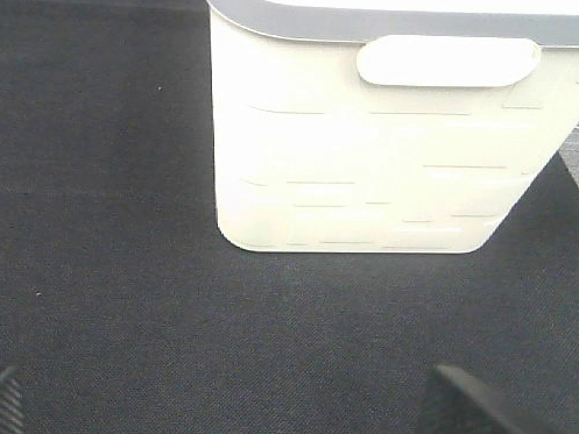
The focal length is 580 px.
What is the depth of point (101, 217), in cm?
46.3
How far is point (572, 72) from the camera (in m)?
0.301
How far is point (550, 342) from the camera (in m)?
0.413
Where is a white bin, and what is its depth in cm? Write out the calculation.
Location: (369, 137)
Edges: (214, 125), (574, 125)
Apparent size = 574 − 214 = 360 px
Physical size ≈ 20.5 cm
Distance from the camera = focal length × physical size / apparent size = 580 × 20.5 / 360 = 33.0 cm
